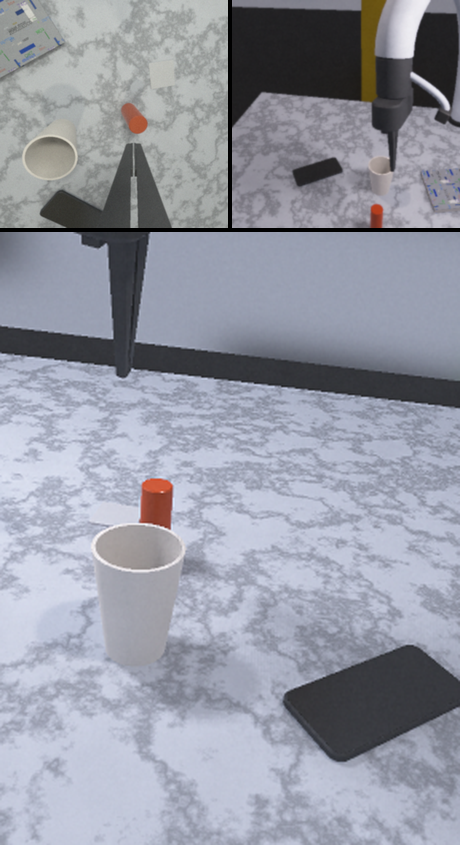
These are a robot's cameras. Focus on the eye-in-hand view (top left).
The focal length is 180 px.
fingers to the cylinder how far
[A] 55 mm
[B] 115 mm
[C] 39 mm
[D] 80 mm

[B] 115 mm

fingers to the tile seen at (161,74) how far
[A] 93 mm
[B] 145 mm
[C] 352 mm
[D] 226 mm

[D] 226 mm

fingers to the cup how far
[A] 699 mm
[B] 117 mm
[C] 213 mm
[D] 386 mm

[C] 213 mm

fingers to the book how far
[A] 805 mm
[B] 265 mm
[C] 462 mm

[B] 265 mm

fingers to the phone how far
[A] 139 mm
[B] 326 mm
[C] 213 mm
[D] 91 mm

[B] 326 mm

